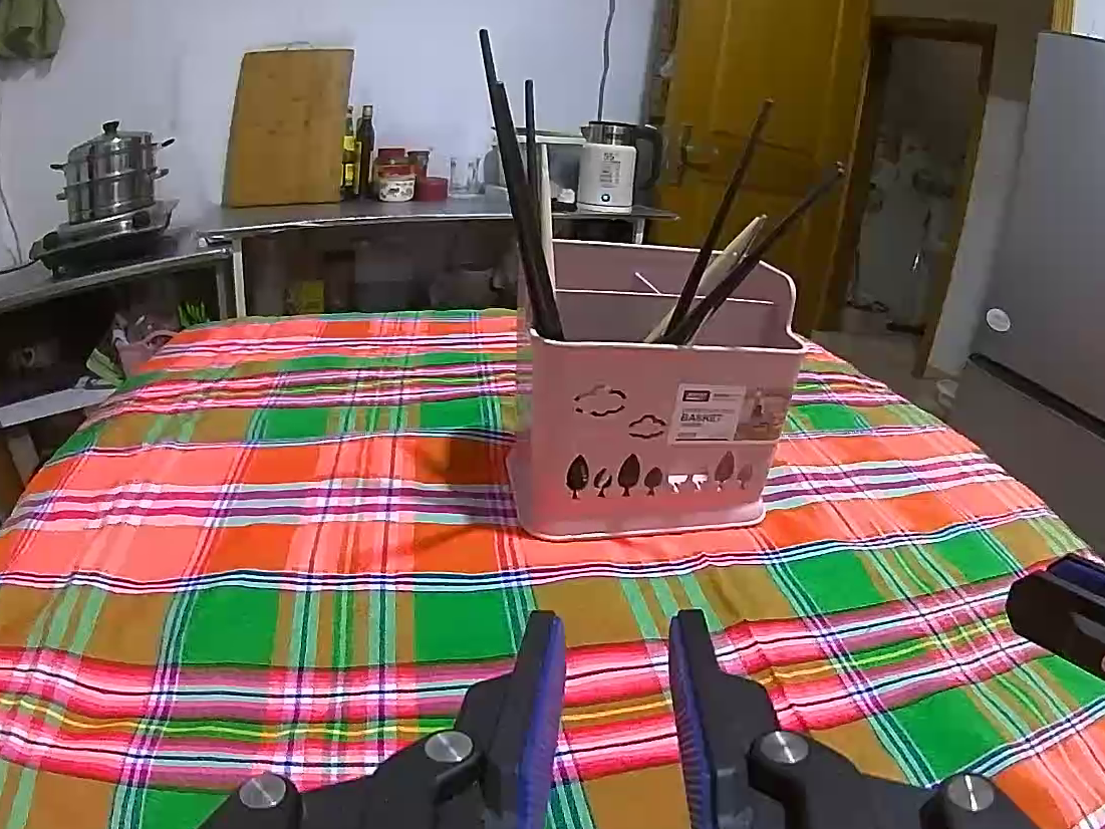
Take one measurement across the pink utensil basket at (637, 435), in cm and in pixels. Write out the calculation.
True span ≈ 17.3 cm
Opposite edges: (648, 533), (668, 247)
Span in pixels = √((668 - 648)² + (533 - 247)²) = 287 px
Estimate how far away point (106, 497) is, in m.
0.280
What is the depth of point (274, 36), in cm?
113.8
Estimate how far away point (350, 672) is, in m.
0.229
